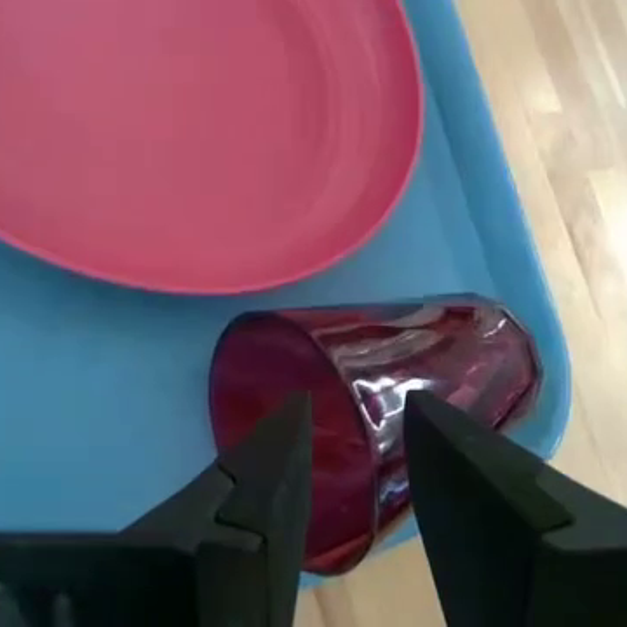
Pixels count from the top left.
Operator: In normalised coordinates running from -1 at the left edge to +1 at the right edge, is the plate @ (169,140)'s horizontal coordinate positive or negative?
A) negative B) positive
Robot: A
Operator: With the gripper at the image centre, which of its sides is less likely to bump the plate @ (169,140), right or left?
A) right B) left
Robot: A
